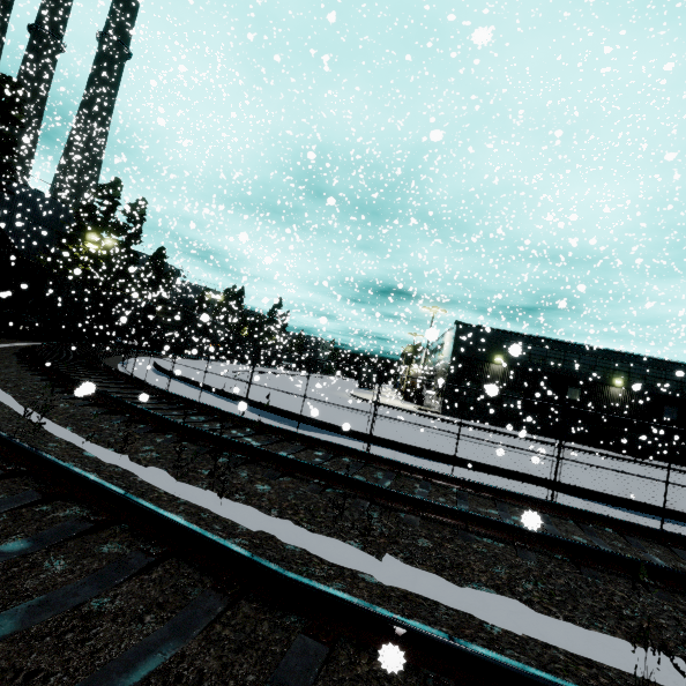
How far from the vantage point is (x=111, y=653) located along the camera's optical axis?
2.01 meters

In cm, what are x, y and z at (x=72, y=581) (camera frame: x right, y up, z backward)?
(-182, -161, -251)

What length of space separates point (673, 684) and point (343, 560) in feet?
9.00

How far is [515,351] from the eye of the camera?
4090 millimetres

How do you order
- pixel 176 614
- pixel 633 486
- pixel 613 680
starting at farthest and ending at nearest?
1. pixel 633 486
2. pixel 613 680
3. pixel 176 614

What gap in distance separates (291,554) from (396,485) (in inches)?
131

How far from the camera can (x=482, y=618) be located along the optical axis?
3.17 meters

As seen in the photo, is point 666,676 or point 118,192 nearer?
point 666,676

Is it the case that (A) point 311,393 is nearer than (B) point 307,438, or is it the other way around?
(B) point 307,438

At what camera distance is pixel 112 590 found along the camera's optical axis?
2491mm

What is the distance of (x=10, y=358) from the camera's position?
12.7 metres

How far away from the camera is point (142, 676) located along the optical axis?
190 centimetres

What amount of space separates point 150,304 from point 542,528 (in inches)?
1604

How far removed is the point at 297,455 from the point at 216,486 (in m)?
2.43

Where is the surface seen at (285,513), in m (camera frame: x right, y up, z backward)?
(-0.70, -2.10, -4.54)

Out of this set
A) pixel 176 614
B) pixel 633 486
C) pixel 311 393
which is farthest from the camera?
pixel 311 393

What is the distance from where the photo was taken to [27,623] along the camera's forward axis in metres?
2.10

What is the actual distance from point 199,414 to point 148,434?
2780mm

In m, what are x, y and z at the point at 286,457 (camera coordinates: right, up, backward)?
(-0.88, -1.84, -5.86)

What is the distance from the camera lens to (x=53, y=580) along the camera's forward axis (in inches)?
98.0

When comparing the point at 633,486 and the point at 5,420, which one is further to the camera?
the point at 633,486

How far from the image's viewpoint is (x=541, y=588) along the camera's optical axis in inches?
150

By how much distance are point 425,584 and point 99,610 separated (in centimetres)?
270
